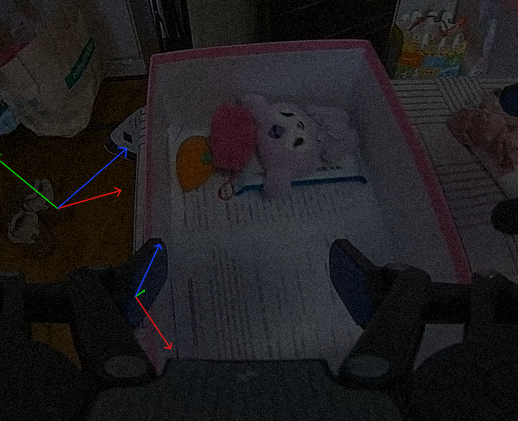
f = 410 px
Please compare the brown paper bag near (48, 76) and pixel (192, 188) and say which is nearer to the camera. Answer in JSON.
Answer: {"value": "pixel (192, 188)"}
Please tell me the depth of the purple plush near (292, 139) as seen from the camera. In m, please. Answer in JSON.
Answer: {"value_m": 0.367}
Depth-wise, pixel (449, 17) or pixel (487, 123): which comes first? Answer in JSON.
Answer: {"value": "pixel (487, 123)"}
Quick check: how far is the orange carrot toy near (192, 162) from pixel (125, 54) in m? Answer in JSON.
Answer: {"value_m": 1.112}
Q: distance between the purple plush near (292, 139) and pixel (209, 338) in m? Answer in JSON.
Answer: {"value_m": 0.188}
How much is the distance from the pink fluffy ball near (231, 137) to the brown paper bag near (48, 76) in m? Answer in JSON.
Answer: {"value_m": 0.785}
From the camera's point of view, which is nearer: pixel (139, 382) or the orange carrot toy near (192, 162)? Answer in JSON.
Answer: {"value": "pixel (139, 382)"}
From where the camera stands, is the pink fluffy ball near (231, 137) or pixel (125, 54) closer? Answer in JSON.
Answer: {"value": "pink fluffy ball near (231, 137)"}
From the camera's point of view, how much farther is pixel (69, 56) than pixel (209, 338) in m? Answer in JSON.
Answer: {"value_m": 0.623}
